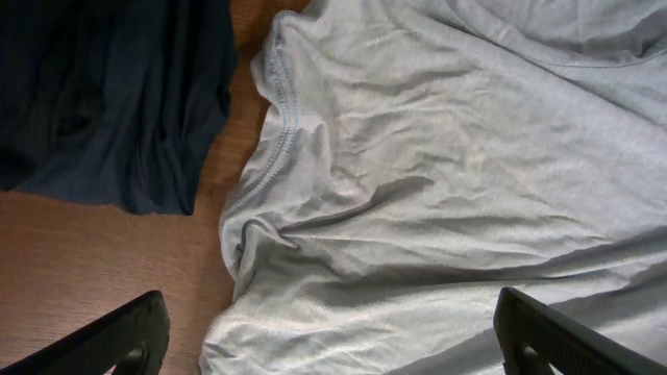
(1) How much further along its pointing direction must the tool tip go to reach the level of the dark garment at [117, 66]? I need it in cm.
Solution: around 11.1 cm
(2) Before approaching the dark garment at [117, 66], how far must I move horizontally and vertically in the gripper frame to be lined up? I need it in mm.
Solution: left: 111 mm, up: 53 mm
